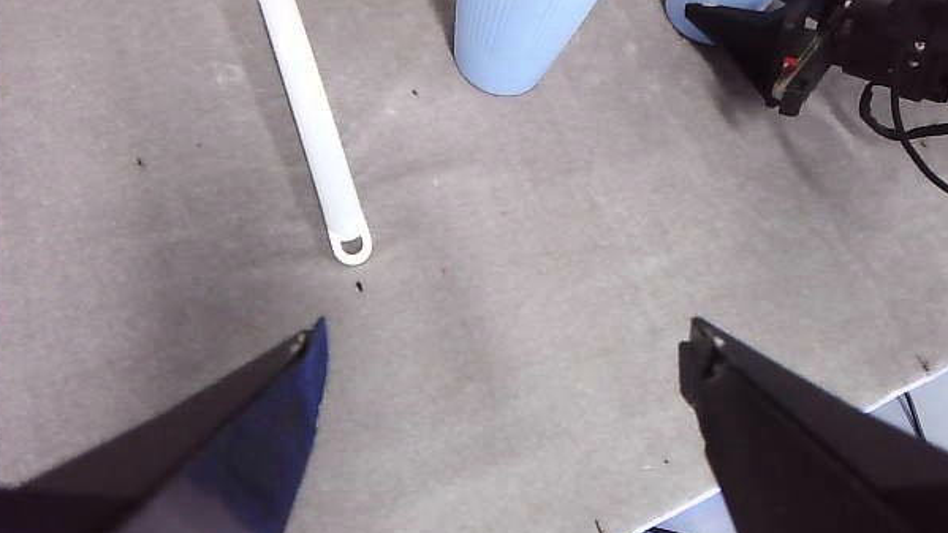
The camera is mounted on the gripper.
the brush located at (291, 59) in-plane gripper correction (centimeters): left 11.3; up 0.9
